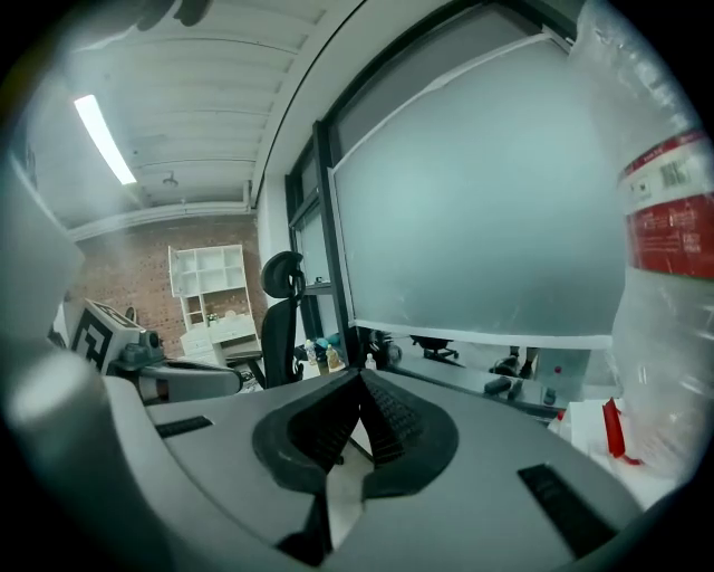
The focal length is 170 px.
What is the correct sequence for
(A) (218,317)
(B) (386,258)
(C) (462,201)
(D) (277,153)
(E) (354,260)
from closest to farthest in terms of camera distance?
(C) (462,201) → (B) (386,258) → (E) (354,260) → (D) (277,153) → (A) (218,317)

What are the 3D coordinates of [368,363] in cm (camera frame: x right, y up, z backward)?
(4.2, -50.8, -104.6)

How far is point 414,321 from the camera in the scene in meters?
0.875

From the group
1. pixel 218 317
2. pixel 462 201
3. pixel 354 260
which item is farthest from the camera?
pixel 218 317

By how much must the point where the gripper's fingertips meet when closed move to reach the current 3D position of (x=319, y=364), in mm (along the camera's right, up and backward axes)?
(-305, -520, -1038)

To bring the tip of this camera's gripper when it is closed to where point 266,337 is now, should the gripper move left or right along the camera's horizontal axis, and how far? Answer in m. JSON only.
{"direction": "left", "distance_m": 0.302}

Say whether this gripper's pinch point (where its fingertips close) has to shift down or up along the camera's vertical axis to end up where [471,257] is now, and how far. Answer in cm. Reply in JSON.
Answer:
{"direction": "up", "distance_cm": 16.9}

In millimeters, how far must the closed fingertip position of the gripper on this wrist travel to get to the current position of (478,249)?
686

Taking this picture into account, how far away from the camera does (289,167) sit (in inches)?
65.92

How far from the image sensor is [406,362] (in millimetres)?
1191

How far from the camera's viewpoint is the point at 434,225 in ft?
2.284

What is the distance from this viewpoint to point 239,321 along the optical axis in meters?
2.141

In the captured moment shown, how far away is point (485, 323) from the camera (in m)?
0.593

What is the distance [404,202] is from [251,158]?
2177 millimetres

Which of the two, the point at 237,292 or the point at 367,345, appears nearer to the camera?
the point at 367,345

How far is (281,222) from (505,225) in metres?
2.077

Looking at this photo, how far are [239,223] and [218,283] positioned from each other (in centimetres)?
101.9

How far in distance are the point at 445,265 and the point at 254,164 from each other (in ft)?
8.494

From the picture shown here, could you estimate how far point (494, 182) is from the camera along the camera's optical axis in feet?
1.532

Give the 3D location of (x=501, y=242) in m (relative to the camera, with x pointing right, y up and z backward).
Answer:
(0.511, 0.159, -0.504)

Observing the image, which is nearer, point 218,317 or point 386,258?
point 386,258

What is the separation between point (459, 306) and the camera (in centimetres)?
67.6

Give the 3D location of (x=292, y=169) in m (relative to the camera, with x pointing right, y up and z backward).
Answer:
(-0.847, 1.429, -1.724)

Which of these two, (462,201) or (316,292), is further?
(316,292)

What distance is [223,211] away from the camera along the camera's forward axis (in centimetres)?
200.1

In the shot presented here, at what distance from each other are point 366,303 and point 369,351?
367 millimetres

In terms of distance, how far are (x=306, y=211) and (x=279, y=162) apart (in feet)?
2.615
